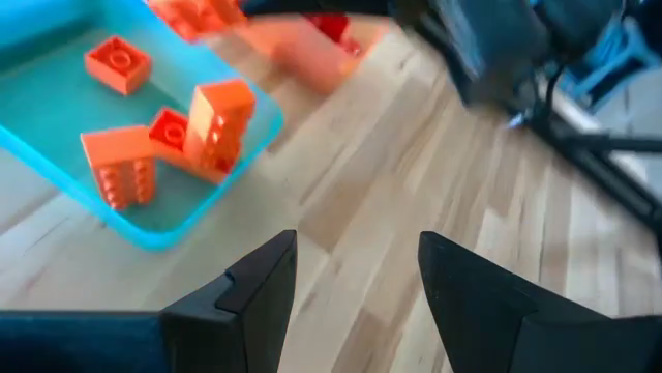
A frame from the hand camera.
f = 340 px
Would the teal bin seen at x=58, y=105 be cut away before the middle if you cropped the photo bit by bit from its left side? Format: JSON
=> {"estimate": "yes"}
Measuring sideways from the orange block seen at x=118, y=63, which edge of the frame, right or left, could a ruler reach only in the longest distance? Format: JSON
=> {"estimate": "right"}
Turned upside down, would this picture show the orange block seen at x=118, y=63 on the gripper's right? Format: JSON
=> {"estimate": "yes"}
